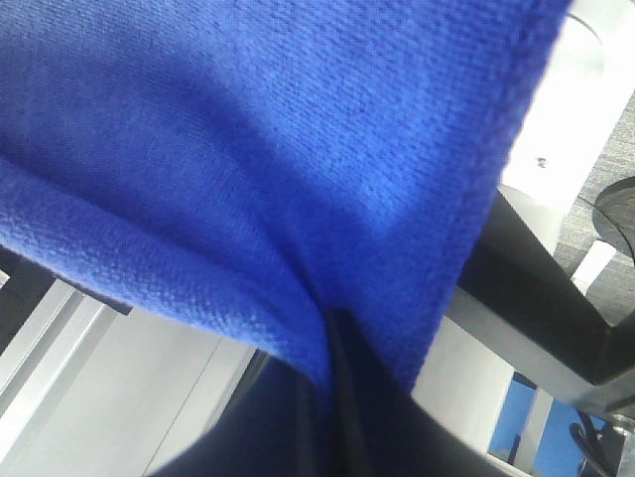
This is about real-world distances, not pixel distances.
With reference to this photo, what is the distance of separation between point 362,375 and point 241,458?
0.099ft

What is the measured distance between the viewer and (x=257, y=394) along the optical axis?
0.082m

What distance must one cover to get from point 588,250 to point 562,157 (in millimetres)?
1320

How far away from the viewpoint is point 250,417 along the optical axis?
2.94 inches

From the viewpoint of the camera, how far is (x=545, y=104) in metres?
0.361

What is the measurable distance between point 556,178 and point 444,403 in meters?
0.205

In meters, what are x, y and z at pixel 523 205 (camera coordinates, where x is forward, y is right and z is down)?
(0.436, 0.180, -0.014)

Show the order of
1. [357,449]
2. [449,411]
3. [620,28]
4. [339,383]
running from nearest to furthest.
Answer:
[357,449]
[339,383]
[620,28]
[449,411]

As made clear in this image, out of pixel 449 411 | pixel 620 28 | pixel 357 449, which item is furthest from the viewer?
pixel 449 411

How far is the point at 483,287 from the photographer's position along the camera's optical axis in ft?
0.764

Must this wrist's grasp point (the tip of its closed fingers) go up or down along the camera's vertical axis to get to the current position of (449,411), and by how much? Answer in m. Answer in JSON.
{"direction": "down", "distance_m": 0.106}

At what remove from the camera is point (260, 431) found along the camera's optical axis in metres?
0.070

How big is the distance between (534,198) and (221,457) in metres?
0.432

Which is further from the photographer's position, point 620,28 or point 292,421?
point 620,28

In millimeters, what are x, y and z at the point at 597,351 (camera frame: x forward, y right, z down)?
(207, 116, 53)

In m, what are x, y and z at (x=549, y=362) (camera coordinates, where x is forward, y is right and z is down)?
(0.219, 0.101, 0.061)

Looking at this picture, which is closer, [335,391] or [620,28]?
[335,391]

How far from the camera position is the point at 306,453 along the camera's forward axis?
6.5 centimetres

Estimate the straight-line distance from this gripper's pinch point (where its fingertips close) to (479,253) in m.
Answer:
0.141

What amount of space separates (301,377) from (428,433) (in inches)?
0.99

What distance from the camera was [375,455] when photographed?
0.212 ft

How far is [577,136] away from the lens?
374 mm

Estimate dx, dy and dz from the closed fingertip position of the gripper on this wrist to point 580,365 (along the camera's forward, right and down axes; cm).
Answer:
(8.6, 10.8, 2.8)

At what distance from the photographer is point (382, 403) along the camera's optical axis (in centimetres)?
7.9

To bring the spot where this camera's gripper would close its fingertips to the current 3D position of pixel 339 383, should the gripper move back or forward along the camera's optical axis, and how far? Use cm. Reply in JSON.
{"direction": "back", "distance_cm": 3.4}

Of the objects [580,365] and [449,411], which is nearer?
[580,365]

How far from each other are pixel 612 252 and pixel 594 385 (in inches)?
58.72
